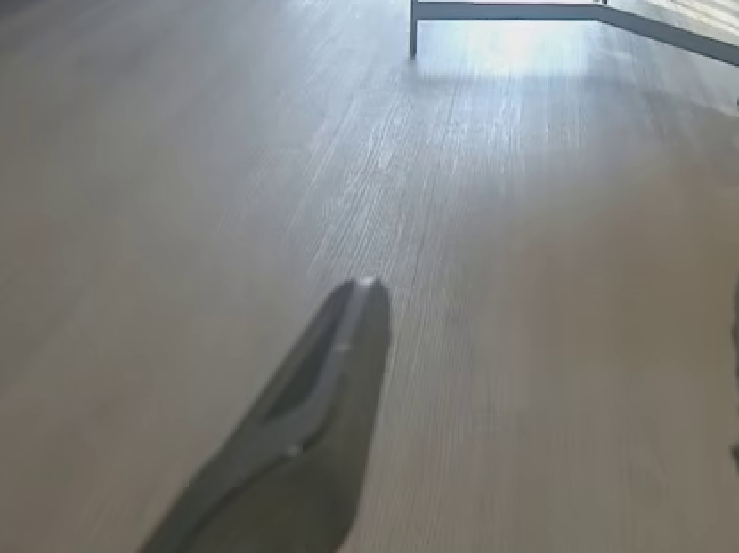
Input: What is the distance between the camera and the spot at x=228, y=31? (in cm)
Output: 194.0 centimetres
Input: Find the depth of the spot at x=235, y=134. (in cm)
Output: 148.0 centimetres
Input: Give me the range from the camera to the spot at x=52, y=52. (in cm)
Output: 179.5 centimetres
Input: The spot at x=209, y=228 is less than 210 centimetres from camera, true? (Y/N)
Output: Y
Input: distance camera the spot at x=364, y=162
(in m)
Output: 1.386 metres
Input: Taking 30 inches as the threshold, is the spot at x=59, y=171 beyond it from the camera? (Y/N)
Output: Y
